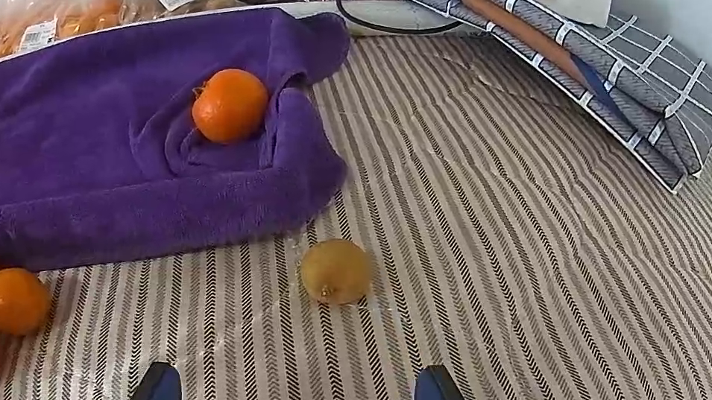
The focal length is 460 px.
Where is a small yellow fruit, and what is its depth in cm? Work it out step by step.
Pixel: (334, 270)
Endpoints: (300, 272), (371, 272)
Size in pixels = 371 − 300 = 71 px
Actual size ≈ 2.8 cm
Distance = focal length × actual size ÷ size in pixels = 460 × 2.8 ÷ 71 = 18.1 cm
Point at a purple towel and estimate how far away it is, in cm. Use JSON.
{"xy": [82, 156], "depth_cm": 26.3}
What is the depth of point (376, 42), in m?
0.34
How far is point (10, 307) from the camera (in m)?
0.17
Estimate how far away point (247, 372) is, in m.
0.17
